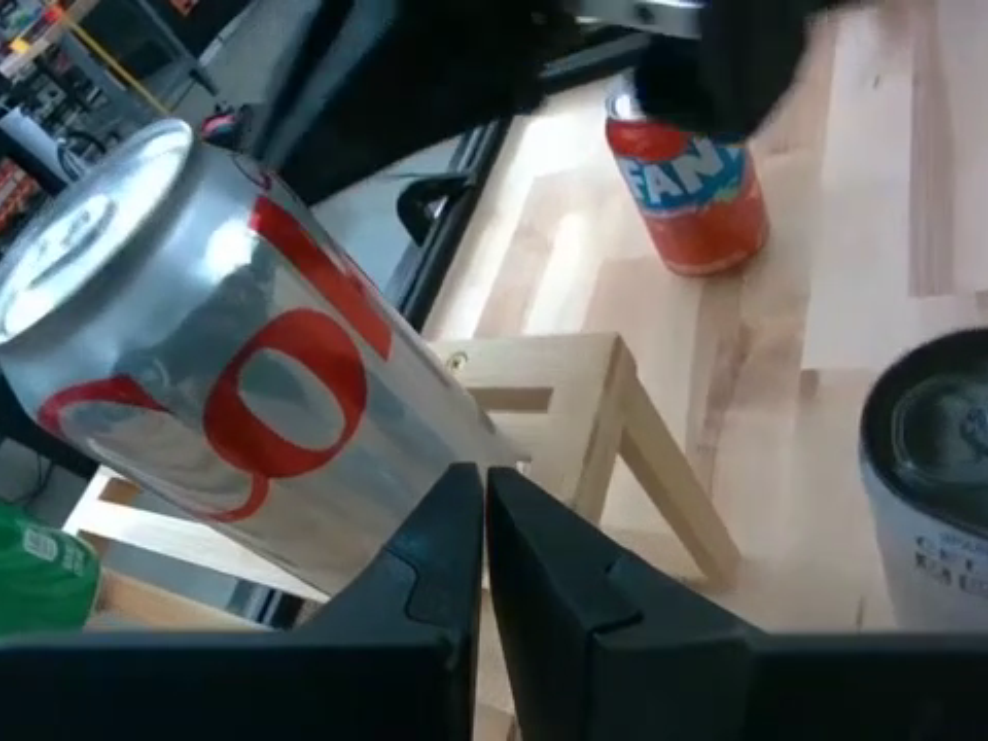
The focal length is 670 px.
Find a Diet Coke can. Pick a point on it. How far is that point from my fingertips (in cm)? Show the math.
Where the fingertips would meet: at (483, 493), depth ≈ 11.0 cm
Diet Coke can: at (202, 348), depth ≈ 10.9 cm
Ahead = object depth − fingertip depth = 10.9 − 11.0 = -0.1 cm
Right of the fingertips ≈ -4.6 cm
Down from the fingertips ≈ -2.4 cm
Distance = √(ahead² + right² + down²) = √((-0.1)² + (-4.6)² + (-2.4)²) = 5.2 cm
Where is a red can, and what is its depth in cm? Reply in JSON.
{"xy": [692, 178], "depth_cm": 34.7}
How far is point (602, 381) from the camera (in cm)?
19.3
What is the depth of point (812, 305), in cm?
35.8
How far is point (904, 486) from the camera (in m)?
0.146
